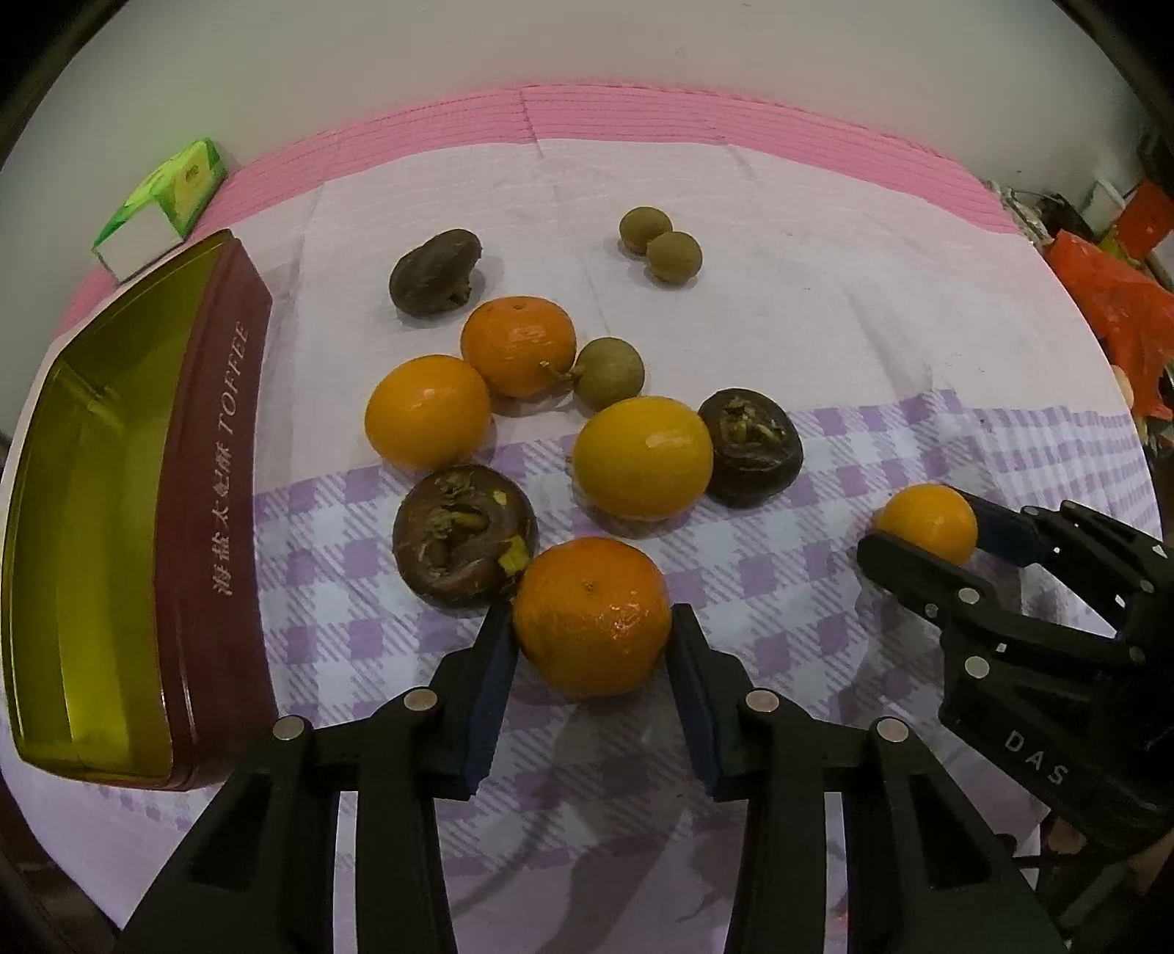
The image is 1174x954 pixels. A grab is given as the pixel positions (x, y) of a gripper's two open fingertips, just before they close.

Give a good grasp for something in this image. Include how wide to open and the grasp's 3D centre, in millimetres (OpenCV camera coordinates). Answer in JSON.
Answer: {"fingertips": [[525, 416], [741, 564]], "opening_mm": 84, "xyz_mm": [13, -3, 139]}

